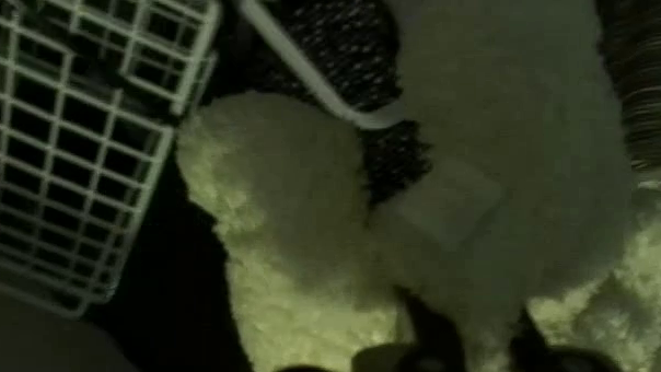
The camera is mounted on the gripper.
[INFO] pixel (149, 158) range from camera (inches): 17.3
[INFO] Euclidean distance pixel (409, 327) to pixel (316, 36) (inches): 23.1
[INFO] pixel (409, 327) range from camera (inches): 5.8
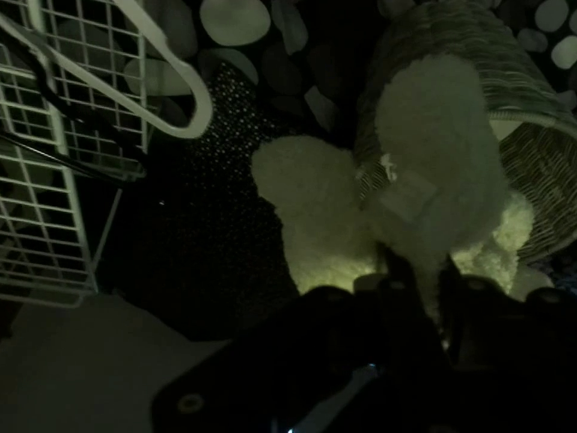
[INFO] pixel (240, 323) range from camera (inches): 40.3
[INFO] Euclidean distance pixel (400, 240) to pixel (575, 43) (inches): 23.1
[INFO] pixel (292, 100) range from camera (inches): 26.8
